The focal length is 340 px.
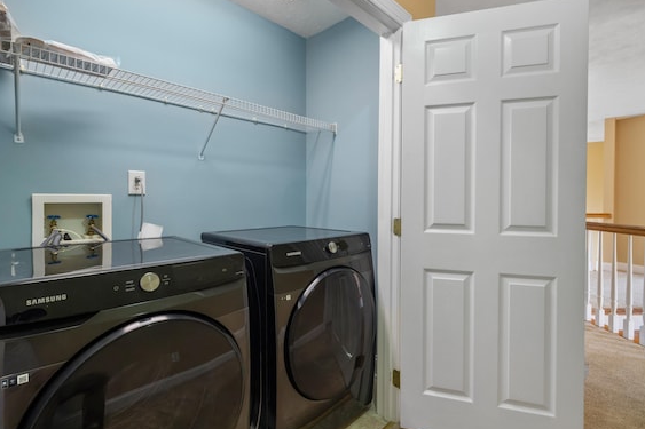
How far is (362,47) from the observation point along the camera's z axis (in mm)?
2056

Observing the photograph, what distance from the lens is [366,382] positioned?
1767 millimetres

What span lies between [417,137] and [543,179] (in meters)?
0.56

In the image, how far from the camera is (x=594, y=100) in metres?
4.58

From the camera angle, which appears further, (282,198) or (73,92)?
(282,198)

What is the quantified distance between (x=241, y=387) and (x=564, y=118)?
1.65m

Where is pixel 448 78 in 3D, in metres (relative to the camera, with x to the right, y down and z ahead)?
(0.59, -0.64, 1.58)

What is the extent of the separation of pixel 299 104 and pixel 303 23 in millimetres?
513

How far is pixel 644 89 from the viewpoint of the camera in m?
4.13

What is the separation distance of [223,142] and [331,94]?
809mm

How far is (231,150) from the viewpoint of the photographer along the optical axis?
6.34 feet

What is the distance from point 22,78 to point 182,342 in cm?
118

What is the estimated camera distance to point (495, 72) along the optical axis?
1513 mm

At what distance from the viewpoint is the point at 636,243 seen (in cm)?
547

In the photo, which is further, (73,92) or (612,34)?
(612,34)

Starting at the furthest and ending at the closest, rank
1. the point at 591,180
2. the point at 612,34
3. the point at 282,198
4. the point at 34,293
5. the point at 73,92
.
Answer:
the point at 591,180 → the point at 612,34 → the point at 282,198 → the point at 73,92 → the point at 34,293

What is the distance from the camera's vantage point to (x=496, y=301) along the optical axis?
1.56 meters

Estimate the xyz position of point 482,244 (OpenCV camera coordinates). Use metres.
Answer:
(0.73, 0.13, 1.57)

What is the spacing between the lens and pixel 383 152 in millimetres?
1746

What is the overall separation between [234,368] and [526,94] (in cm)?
160

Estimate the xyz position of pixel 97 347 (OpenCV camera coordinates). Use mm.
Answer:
(-538, 316, 806)

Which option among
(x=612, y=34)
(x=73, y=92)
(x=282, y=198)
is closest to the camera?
(x=73, y=92)

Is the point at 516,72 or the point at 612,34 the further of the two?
the point at 612,34
